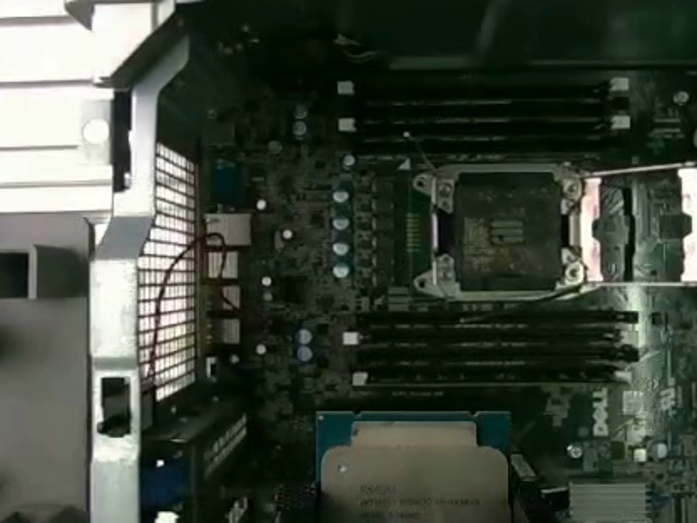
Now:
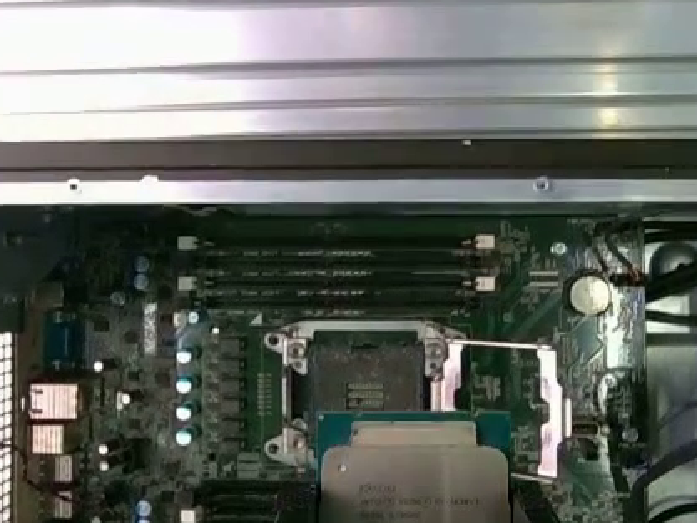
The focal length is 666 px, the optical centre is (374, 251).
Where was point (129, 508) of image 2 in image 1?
[285, 341]
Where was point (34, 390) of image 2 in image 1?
[209, 219]
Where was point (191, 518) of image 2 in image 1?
[353, 340]
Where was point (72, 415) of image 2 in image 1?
[247, 241]
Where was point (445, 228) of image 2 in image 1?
[577, 79]
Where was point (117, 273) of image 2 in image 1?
[274, 122]
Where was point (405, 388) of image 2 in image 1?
[544, 224]
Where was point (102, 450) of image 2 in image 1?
[266, 282]
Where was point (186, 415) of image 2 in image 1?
[344, 249]
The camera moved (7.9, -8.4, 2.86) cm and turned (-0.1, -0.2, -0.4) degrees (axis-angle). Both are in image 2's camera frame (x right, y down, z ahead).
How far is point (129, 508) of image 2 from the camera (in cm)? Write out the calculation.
In image 1: (285, 341)
Lens distortion: small
Without the rotation = (285, 341) rotated by (0.1, 0.2, 0.4) degrees = (287, 339)
Parallax in y = 339 - 508 = -169 px
Pixels from centre = 339 - 251 = 88 px
Depth = (focal length × move down - pixels from centre × move ahead) / parallax = (666 × (-8.4) - 88 × 2.86) / (-169) = (-5594.4 - 251.68) / (-169) = -5846.08 / (-169) = 34.6 cm
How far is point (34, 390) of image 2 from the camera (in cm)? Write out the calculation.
In image 1: (209, 219)
Lens distortion: small
Without the rotation = (209, 219) rotated by (0.1, 0.2, 0.4) degrees = (212, 217)
Parallax in x = 212 - 34 = 178 px
Pixels from centre = 212 - 374 = -162 px
Depth = (focal length × move right - pixels from centre × move ahead) / parallax = (666 × 7.9 - (-162) × 2.86) / 178 = (5261.4 - (-463.32)) / 178 = 5724.72 / 178 = 32.2 cm
